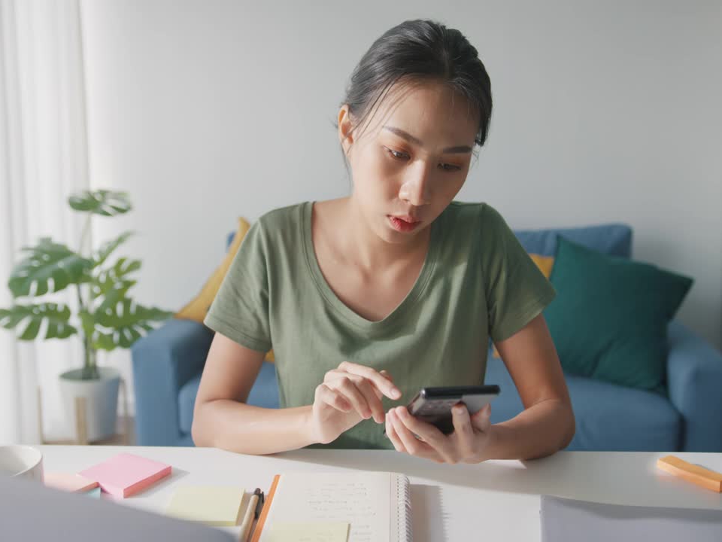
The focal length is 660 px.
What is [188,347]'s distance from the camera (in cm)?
209

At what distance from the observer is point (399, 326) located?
107 centimetres

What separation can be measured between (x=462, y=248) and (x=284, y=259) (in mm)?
298

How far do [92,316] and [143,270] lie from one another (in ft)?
2.08

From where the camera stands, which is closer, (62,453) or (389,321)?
(62,453)

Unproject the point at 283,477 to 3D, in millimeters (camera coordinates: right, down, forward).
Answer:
(-94, 248, 788)

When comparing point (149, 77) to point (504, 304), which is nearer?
point (504, 304)

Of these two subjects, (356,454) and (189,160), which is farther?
(189,160)

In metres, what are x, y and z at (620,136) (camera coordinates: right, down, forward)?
(1.07, -0.55, 2.75)

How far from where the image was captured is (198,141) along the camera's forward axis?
283cm

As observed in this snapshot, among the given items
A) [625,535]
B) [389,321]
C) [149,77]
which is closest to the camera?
[625,535]

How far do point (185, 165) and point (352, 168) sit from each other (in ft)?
6.57

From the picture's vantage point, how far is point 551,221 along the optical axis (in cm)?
282

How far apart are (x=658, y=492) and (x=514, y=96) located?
2.21m

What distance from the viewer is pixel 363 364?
108cm

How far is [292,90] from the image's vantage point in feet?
9.20

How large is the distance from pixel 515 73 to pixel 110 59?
1.72 metres

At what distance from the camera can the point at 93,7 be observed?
277 cm

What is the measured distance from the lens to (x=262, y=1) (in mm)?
2765

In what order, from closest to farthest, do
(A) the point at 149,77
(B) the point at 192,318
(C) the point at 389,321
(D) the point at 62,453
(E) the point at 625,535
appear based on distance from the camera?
1. (E) the point at 625,535
2. (D) the point at 62,453
3. (C) the point at 389,321
4. (B) the point at 192,318
5. (A) the point at 149,77

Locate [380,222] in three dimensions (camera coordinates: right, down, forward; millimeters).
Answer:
(29, -73, 998)

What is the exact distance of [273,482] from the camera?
2.53 ft

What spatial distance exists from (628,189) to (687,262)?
39 centimetres
